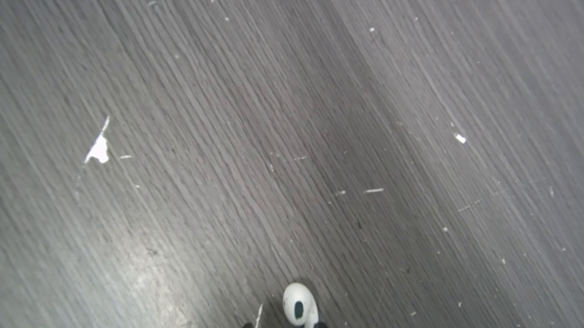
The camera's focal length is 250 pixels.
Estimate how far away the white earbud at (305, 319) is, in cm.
11.1
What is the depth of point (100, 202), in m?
0.108
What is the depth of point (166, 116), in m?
0.115
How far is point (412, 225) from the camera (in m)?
0.127
